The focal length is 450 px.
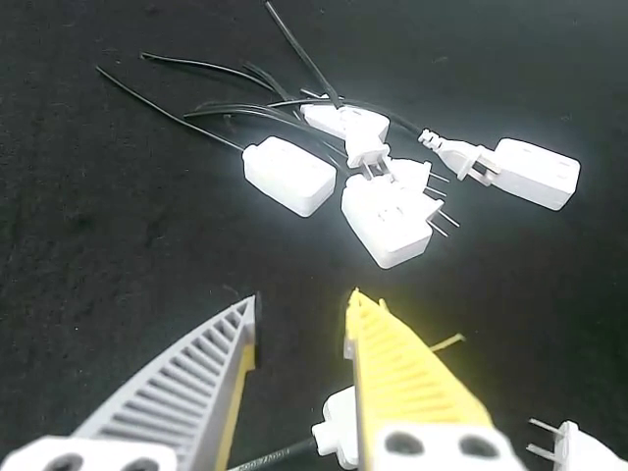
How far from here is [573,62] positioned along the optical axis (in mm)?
371

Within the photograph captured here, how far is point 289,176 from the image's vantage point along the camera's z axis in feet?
0.82

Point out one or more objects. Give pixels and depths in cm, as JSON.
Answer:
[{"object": "socket", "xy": [529, 172], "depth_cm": 27.1}]

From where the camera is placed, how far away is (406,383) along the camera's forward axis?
3.32 inches

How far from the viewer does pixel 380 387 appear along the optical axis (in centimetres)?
8.3

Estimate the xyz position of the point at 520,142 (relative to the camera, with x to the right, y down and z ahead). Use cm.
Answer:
(13.8, -5.5, 28.4)

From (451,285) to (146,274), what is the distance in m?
0.16

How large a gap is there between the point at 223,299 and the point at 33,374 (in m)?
0.09

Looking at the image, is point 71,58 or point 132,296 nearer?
point 132,296

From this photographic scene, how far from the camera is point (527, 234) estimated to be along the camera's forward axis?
0.871 feet

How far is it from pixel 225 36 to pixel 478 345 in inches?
11.25

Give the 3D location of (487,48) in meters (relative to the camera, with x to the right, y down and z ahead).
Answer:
(0.153, -0.150, 0.371)

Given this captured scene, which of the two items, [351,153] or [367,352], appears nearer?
[367,352]

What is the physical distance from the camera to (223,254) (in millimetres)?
239

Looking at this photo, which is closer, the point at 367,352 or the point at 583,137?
the point at 367,352

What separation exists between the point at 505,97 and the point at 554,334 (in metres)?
0.19

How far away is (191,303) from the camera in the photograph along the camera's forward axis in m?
0.22

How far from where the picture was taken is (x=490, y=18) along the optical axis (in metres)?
0.40
